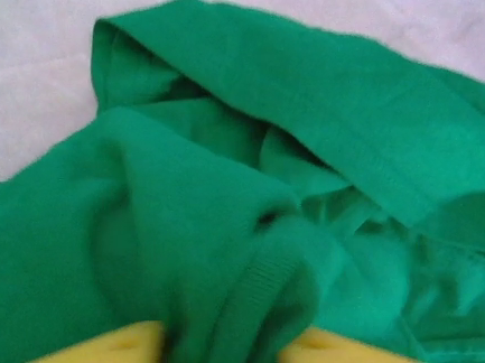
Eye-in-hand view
What is the lateral distance, with direction, from the gripper tips to the green cloth at (232, 356)? (in cm) Leave out the unit. Positive means right. 0.2
